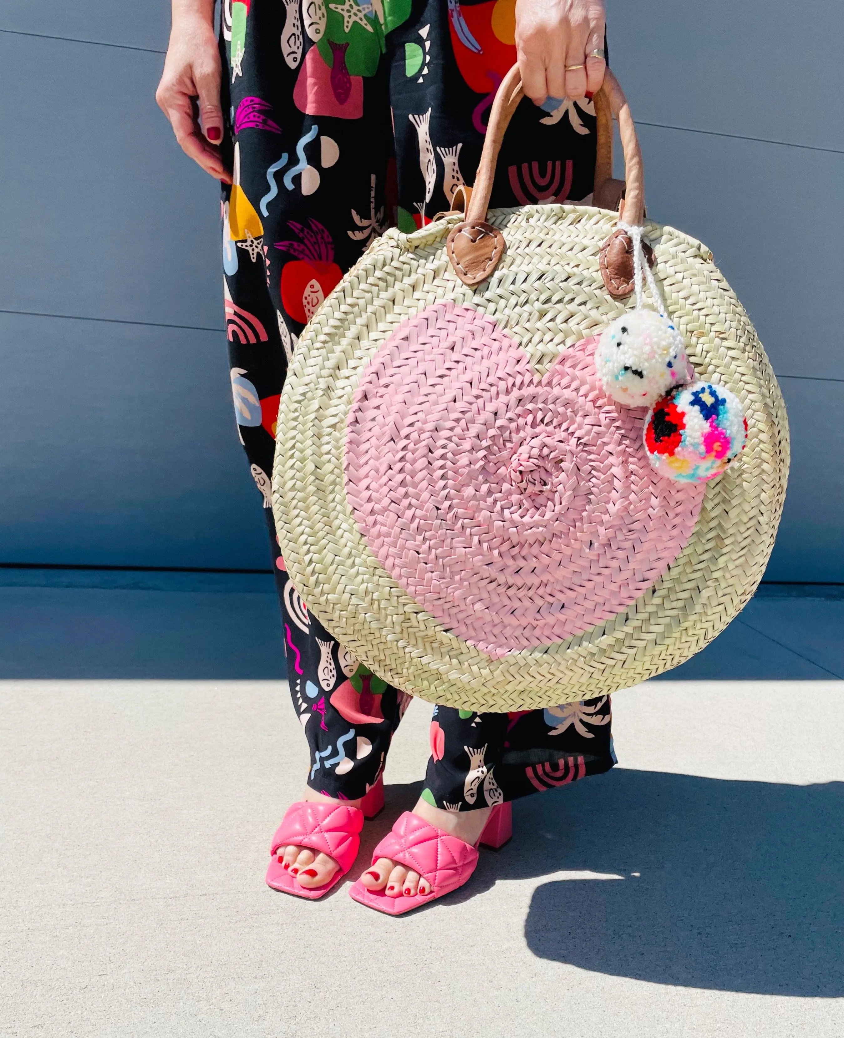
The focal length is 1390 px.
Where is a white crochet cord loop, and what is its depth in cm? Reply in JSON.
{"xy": [642, 269], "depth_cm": 119.8}
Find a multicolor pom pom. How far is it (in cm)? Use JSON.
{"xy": [694, 432], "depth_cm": 113.4}
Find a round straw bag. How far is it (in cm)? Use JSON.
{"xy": [517, 453], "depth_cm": 121.9}
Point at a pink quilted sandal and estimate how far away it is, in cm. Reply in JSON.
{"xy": [432, 858], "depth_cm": 144.8}
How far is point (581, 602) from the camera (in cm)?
123.6
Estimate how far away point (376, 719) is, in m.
1.539
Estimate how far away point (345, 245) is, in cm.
143.8
